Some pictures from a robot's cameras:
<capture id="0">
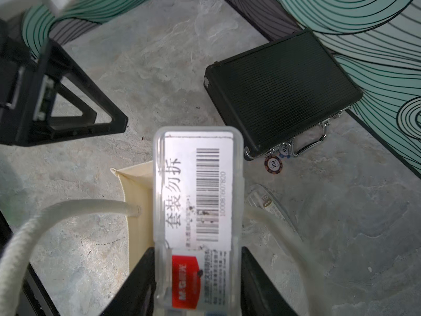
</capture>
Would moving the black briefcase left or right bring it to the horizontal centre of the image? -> Left
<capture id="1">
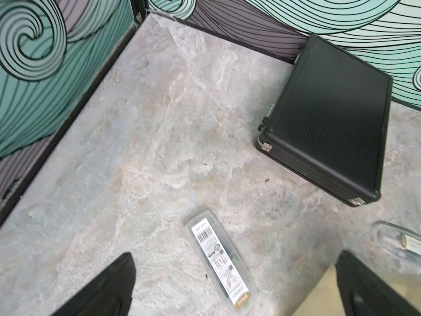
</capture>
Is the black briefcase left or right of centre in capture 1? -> Right
